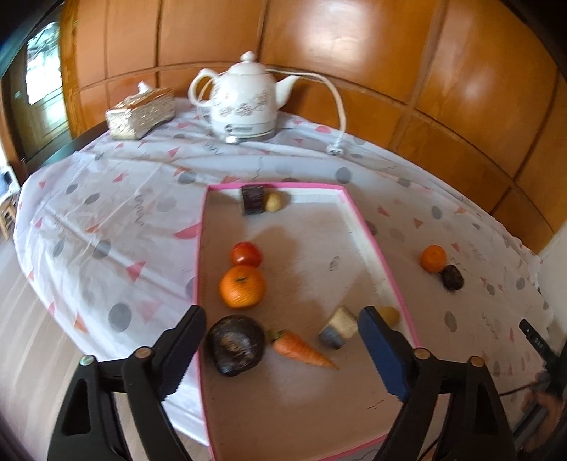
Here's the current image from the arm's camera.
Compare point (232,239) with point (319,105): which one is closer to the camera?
point (232,239)

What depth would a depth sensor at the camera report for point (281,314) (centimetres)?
19.6 centimeters

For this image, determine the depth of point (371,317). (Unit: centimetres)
9.5 centimeters

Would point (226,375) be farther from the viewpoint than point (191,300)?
nope

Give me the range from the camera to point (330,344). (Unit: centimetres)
17.2 centimeters

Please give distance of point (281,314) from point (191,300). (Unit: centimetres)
8.6 centimeters

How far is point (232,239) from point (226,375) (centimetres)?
14.8 centimeters

